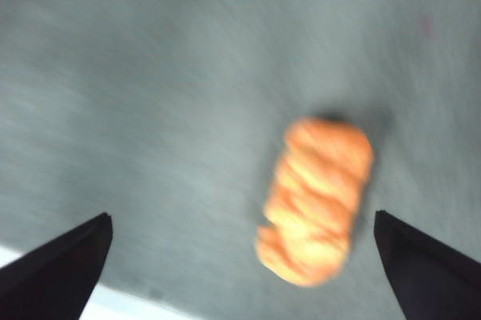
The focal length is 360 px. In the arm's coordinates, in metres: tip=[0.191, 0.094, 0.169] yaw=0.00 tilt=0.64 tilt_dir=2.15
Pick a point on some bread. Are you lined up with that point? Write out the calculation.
Bread: pixel (316, 200)
Where the gripper would land, going straight down: (309, 209)
Error right in the image ≈ 0.005 m
Error up in the image ≈ 0.005 m
Image right, in the arm's axes = (cos(yaw), sin(yaw)) = (cos(0.00), sin(0.00)) = (1.000, 0.000)
Image up, in the arm's axes = (-sin(yaw), cos(yaw)) = (0.000, 1.000)
Move = error right · image right + error up · image up = 0.005 · (1.000, 0.000) + 0.005 · (0.000, 1.000) = (0.005, 0.005) m
Goal = tip + move = (0.191, 0.094) + (0.005, 0.005) = (0.196, 0.099) m
Distance to move = √(0.005² + 0.005²) = 0.007 m
Lined up (within 0.02 m)? 0.007 < 0.02, so yes
